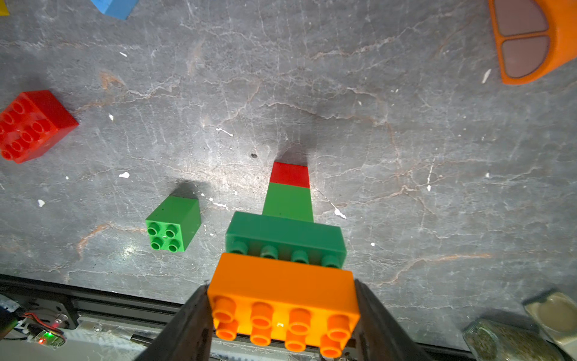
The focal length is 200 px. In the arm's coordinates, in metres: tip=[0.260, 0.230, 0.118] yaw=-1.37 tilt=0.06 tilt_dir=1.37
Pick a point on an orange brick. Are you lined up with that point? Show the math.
Orange brick: at (291, 302)
Spot straight below the gripper: (284, 295)
Gap right in the image ~ 0.003 m
Gap up in the image ~ 0.010 m, ignoring height (the point only appears below the landing spot because of the viewpoint)
Image right, in the arm's axes = (cos(yaw), sin(yaw)) = (cos(-1.37), sin(-1.37)) = (0.199, -0.980)
Image up, in the arm's axes = (-sin(yaw), cos(yaw)) = (0.980, 0.199)
Move = gap right * image right + gap up * image up = 0.003 * (0.199, -0.980) + 0.010 * (0.980, 0.199) = (0.010, -0.001) m
Target = tip + move = (0.260, 0.230) + (0.010, -0.001) = (0.270, 0.229) m
Length of the move = sqrt(0.010**2 + (-0.001)**2) = 0.010 m
Lined up (within 0.02 m)? 0.010 < 0.02, so yes
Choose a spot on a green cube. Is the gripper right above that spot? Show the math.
Green cube: at (173, 223)
Spot straight below the gripper: (284, 295)
Gap right in the image ~ -0.102 m
Gap up in the image ~ -0.022 m, ignoring height (the point only appears above the landing spot because of the viewpoint)
Image right, in the arm's axes = (cos(yaw), sin(yaw)) = (cos(-1.37), sin(-1.37)) = (0.199, -0.980)
Image up, in the arm's axes = (-sin(yaw), cos(yaw)) = (0.980, 0.199)
Move = gap right * image right + gap up * image up = -0.102 * (0.199, -0.980) + (-0.022) * (0.980, 0.199) = (-0.042, 0.096) m
Target = tip + move = (0.260, 0.230) + (-0.042, 0.096) = (0.218, 0.326) m
Length of the move = sqrt((-0.042)**2 + 0.096**2) = 0.105 m
Lined up (within 0.02 m)? 0.105 >= 0.02, so no
